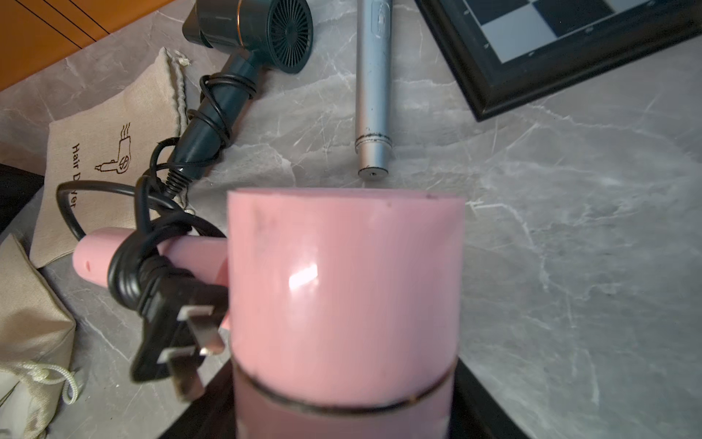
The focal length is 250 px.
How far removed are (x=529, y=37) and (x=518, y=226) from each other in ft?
0.406

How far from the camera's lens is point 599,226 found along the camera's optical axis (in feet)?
0.537

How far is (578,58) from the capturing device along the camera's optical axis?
0.552ft

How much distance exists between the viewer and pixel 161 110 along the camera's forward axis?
31.2cm

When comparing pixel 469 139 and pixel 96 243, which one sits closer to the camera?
pixel 96 243

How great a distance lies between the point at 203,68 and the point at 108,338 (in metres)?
0.313

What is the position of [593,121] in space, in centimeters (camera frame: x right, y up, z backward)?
(18.5, 6.4, -18.1)

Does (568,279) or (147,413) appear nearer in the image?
(568,279)

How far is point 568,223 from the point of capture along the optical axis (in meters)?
0.169

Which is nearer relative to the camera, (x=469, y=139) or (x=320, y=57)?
(x=469, y=139)

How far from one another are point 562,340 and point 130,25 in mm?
669

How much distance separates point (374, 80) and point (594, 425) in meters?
0.255

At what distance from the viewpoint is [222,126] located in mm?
246

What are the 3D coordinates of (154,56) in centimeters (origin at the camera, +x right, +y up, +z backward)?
(-28.3, 21.9, -36.8)

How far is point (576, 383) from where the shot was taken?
147mm

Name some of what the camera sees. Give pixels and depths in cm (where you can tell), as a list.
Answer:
- flat beige bag (103, 160): 32.9 cm
- plug (171, 334)

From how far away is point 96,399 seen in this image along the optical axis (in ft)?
0.776

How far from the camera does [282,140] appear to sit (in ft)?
0.842
